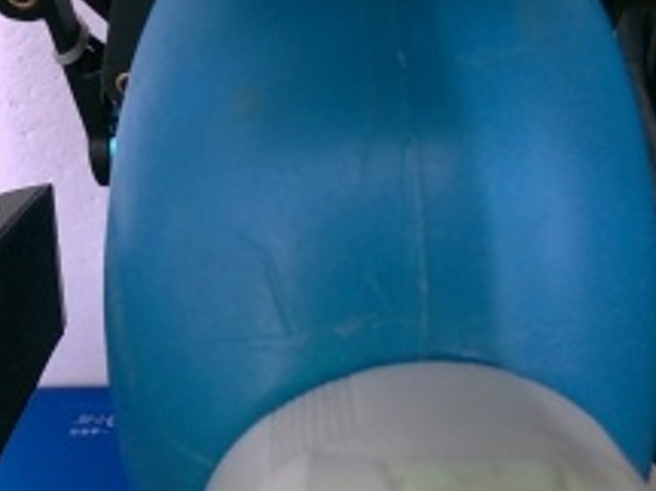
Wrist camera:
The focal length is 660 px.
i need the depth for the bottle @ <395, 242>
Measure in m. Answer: Measured from the camera, the bottle @ <395, 242> is 0.062 m away.
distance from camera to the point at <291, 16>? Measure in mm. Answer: Measured from the camera, the point at <291, 16> is 63 mm away.
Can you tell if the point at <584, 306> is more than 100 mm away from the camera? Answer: no
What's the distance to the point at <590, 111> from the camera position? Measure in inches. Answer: The distance from the camera to the point at <590, 111> is 2.6 in.
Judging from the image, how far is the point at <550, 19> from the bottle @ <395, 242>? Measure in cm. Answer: Taking depth into account, the point at <550, 19> and the bottle @ <395, 242> are 2.7 cm apart.
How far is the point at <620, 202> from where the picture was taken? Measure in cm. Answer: From the lens, the point at <620, 202> is about 6.7 cm away.
